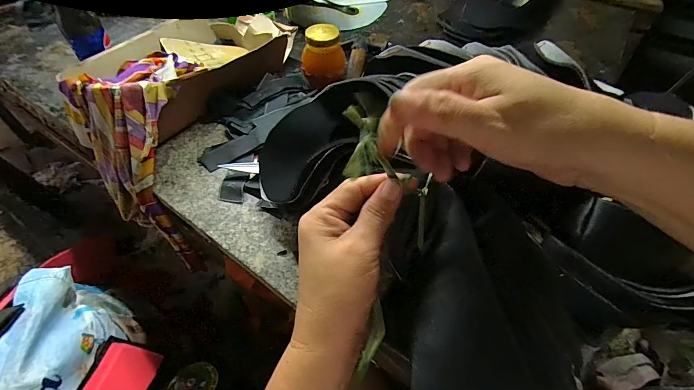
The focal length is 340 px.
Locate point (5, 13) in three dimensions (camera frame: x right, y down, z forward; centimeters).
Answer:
(-71.2, -37.8, 70.0)

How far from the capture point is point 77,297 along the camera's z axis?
0.477 meters

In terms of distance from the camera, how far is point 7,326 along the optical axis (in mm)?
383

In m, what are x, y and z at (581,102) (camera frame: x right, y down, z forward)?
(0.113, -0.044, 0.161)

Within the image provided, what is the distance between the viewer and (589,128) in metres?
0.156

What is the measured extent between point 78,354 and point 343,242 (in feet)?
1.334

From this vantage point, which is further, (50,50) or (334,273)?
(50,50)

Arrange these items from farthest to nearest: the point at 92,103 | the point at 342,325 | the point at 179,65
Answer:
the point at 179,65, the point at 92,103, the point at 342,325

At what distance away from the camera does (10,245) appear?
0.676m

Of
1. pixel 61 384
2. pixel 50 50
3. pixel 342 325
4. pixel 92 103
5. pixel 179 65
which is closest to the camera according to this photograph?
pixel 342 325

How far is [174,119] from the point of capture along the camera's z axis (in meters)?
0.441

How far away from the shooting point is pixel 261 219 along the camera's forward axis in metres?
0.394

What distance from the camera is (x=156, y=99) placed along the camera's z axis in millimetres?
414

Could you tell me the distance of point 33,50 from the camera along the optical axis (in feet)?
2.165

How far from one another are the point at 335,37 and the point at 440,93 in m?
0.424

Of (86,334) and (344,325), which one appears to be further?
(86,334)

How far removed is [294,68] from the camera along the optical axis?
635mm

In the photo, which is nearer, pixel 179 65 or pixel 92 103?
pixel 92 103

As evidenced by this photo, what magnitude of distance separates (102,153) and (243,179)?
197 millimetres

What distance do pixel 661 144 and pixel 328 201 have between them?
0.174 meters

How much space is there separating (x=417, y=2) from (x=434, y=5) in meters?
0.043

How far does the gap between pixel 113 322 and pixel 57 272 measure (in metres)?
0.098

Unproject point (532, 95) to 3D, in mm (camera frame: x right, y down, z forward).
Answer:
(90, -48, 162)
